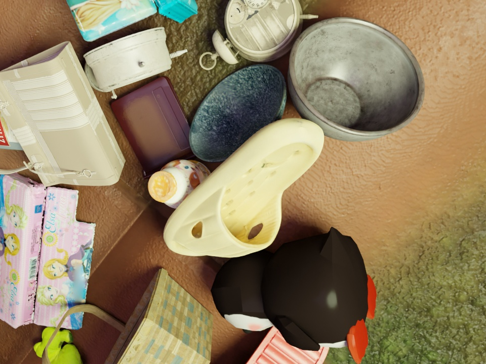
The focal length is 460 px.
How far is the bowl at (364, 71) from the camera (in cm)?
51.2
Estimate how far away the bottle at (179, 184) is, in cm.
57.8
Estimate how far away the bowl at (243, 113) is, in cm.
55.9
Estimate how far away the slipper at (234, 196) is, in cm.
52.7
